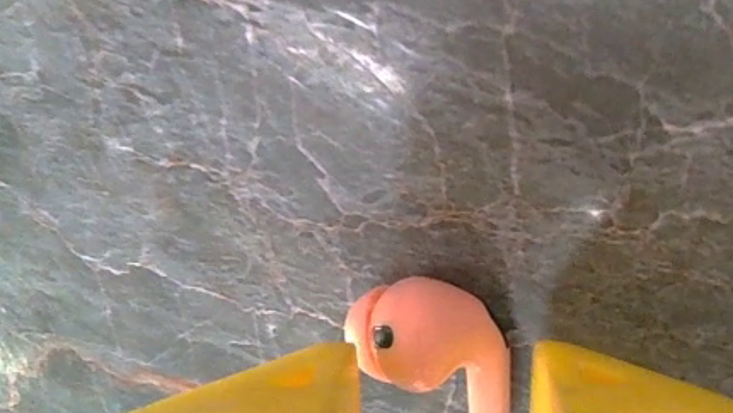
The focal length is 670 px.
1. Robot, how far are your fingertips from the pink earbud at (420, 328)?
9 millimeters
